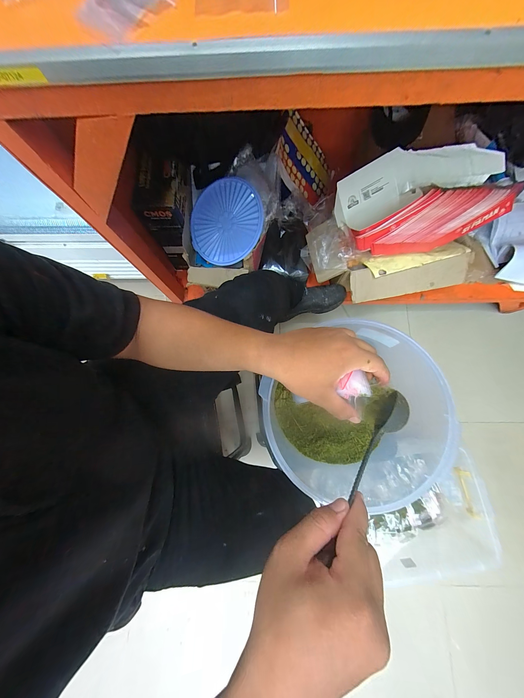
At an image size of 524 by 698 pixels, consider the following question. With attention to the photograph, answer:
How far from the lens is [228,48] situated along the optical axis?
0.733 feet

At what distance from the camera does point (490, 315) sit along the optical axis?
3.306ft

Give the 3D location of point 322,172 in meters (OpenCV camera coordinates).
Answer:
(0.249, -0.722, 0.922)

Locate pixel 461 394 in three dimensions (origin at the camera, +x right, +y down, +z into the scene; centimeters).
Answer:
(93.6, 21.2, 105.4)

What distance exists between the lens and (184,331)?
29.5 centimetres

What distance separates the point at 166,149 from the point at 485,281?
3.930 feet

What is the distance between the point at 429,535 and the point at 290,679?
0.978 metres

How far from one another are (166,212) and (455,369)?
4.430ft

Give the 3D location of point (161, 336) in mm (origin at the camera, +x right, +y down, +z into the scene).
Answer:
(-135, -17, 303)

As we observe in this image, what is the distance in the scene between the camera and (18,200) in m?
0.774

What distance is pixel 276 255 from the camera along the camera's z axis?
823 millimetres

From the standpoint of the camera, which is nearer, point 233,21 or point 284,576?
point 284,576

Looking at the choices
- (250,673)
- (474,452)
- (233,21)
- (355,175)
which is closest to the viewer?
(250,673)

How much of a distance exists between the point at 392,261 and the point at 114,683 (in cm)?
168.2

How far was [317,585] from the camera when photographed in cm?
15.5

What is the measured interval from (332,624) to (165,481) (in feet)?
0.955

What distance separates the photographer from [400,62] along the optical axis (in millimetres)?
232

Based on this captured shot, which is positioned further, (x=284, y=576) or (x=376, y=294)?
(x=376, y=294)

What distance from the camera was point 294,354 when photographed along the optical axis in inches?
9.72

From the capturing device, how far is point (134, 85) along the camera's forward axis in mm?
250

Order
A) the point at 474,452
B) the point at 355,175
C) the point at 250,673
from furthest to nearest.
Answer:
1. the point at 474,452
2. the point at 355,175
3. the point at 250,673

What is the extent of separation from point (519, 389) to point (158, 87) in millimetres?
1545

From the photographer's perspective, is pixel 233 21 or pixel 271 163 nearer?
pixel 233 21
